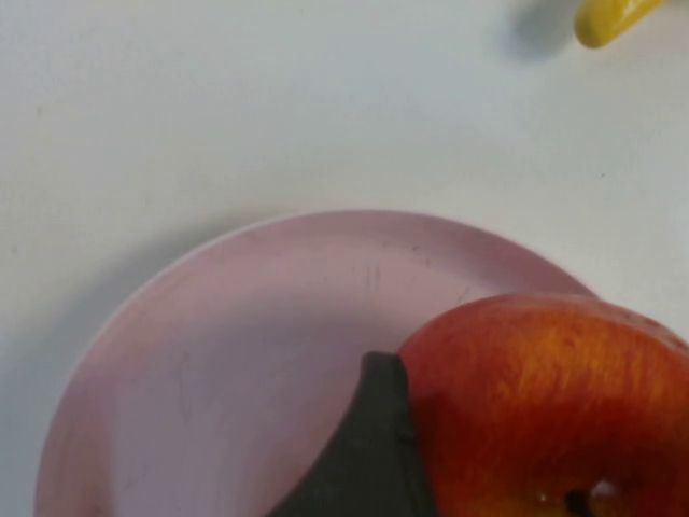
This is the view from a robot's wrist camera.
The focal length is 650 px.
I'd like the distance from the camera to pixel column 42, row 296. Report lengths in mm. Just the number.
201
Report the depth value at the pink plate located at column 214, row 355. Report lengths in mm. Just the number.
196
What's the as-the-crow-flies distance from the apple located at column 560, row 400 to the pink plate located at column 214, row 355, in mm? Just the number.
119
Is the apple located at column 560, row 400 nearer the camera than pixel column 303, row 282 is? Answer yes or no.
yes
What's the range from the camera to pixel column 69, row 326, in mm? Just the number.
202
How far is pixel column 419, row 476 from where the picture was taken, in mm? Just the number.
73
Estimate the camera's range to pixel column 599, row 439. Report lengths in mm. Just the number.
100
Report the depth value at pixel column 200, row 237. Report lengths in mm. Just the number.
197
